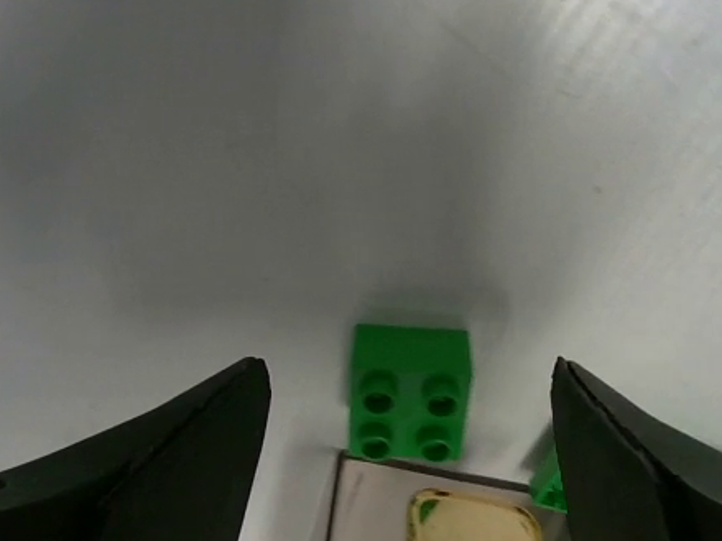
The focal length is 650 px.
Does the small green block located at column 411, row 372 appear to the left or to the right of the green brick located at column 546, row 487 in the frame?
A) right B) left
B
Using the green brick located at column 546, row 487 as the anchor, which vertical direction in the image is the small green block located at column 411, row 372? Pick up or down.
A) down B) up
B
